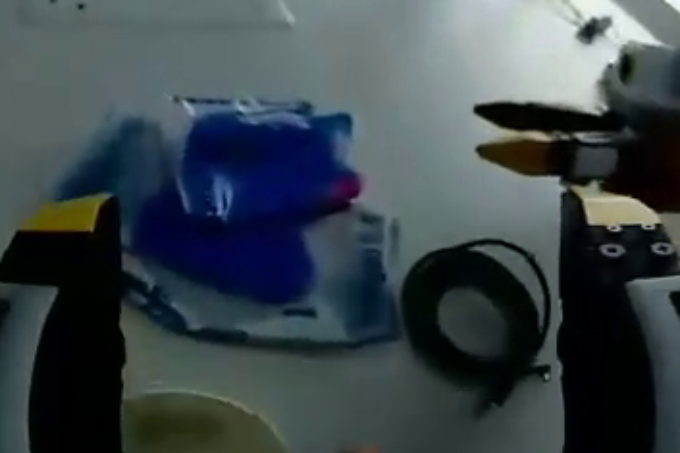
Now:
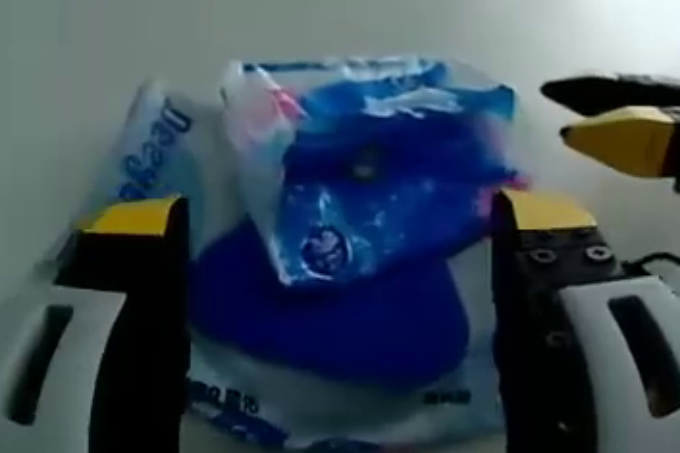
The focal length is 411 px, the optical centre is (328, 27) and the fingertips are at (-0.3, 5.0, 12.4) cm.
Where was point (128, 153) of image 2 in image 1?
[92, 153]
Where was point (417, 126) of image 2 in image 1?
[276, 133]
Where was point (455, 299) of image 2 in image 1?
[303, 250]
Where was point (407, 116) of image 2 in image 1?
[269, 127]
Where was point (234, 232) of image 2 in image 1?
[162, 193]
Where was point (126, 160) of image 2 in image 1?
[89, 158]
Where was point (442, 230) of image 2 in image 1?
[295, 200]
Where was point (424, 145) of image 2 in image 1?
[285, 147]
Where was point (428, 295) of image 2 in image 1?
[285, 243]
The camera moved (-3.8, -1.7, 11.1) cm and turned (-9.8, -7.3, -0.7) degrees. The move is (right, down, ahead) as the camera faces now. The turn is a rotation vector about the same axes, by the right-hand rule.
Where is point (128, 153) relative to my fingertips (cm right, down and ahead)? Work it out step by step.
Same point in image 1: (92, 153)
Lens distortion: too large to triangulate
Depth ≈ 13.5 cm
Right of the camera ≈ -7.5 cm
Down from the camera ≈ 4.7 cm
From the fingertips = (right, down, depth) - fingertips = (-7.5, 4.7, 13.5) - (-0.3, 5.0, 12.4) = (-7.2, -0.3, 1.1) cm
Between the fingers? no
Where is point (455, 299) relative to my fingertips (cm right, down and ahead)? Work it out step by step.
Same point in image 1: (303, 250)
Lens distortion: too large to triangulate
Depth ≈ 13.9 cm
Right of the camera ≈ 5.3 cm
Down from the camera ≈ 11.5 cm
From the fingertips = (right, down, depth) - fingertips = (5.3, 11.5, 13.9) - (-0.3, 5.0, 12.4) = (5.6, 6.5, 1.5) cm
Between the fingers? no
